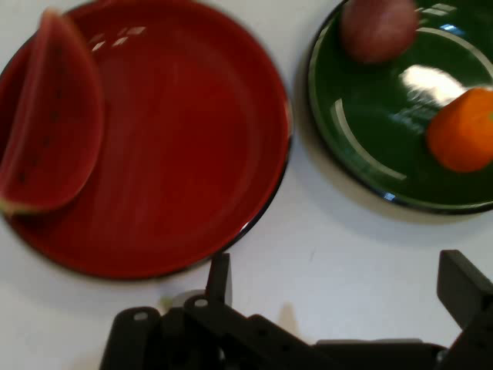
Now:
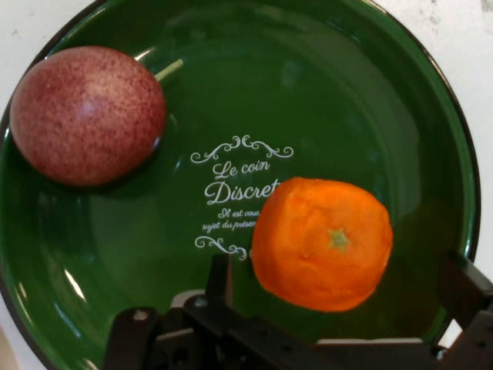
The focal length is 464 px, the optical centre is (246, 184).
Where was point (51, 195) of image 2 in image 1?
[330, 63]
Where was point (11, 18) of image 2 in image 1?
out of view
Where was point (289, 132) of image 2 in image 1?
[464, 80]
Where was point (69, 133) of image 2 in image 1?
[378, 22]
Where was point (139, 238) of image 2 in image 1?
[366, 102]
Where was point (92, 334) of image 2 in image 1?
[333, 133]
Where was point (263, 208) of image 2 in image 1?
[440, 109]
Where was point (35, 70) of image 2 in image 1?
out of view
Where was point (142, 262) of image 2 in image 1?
[364, 114]
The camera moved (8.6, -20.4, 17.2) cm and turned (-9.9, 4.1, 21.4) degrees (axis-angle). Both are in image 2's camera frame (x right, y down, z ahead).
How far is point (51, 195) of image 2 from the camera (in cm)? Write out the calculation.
In image 1: (330, 63)
Lens distortion: small
Without the rotation = (330, 63) rotated by (9.9, -4.1, -21.4) degrees = (233, -43)
Shift in y = -43 − 195 = -238 px
Pixels from centre = -43 − 184 = -227 px
Depth = (focal length × move down − pixels from centre × move ahead) / shift = (464 × (-20.4) − (-227) × 17.2) / (-238) = (-9465.6 − (-3904.4)) / (-238) = -5561.2 / (-238) = 23.4 cm
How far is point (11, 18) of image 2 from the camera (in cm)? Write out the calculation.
In image 1: out of view, so can't triangulate
Estimated depth ≈ 26.1 cm
